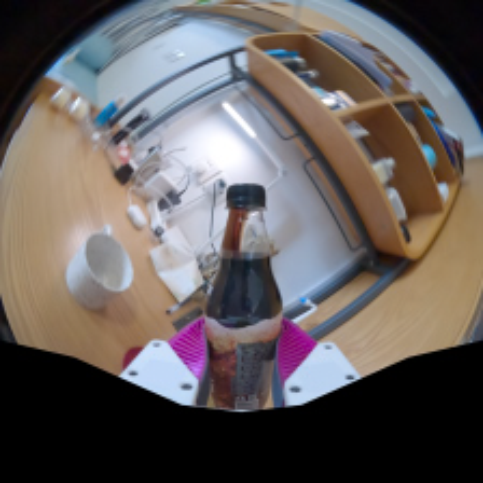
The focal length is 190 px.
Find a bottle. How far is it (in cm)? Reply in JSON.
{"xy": [244, 307], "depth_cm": 9.9}
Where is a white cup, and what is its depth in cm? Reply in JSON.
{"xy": [102, 268], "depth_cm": 21.3}
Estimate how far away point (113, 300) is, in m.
0.223
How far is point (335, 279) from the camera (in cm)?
58.4
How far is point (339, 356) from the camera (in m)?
0.075
